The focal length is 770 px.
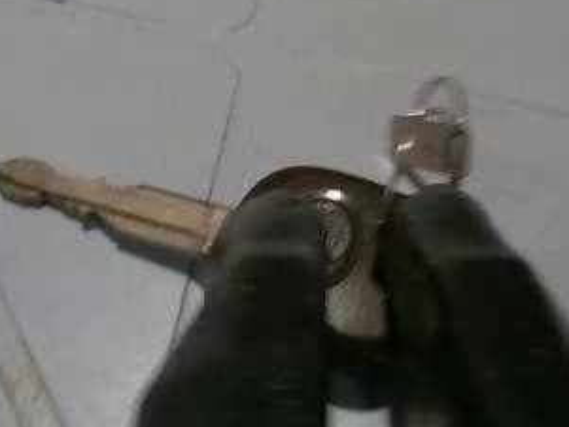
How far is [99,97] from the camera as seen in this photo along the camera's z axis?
5.95 inches

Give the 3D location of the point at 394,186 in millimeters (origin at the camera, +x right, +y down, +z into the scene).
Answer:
(20, -5, 137)

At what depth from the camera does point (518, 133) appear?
14.9 centimetres

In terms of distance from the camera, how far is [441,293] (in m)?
0.079

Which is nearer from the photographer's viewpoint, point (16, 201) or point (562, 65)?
point (16, 201)

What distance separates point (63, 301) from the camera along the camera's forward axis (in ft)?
0.401

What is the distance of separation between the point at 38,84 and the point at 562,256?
4.10 inches

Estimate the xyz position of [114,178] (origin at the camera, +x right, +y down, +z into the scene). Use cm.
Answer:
(-3.0, -0.6, 13.8)

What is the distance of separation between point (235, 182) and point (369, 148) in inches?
1.03

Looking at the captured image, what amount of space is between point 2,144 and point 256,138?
47mm

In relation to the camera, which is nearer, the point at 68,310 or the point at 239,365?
the point at 239,365

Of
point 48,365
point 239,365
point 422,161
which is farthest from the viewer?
point 422,161

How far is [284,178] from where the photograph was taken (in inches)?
5.25

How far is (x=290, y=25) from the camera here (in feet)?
0.550

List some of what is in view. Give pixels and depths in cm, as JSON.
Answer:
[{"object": "single brass key", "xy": [121, 206], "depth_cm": 12.9}]

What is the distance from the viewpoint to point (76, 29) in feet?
0.538

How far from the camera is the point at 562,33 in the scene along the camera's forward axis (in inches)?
6.69

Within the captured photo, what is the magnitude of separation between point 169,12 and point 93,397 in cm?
9.1
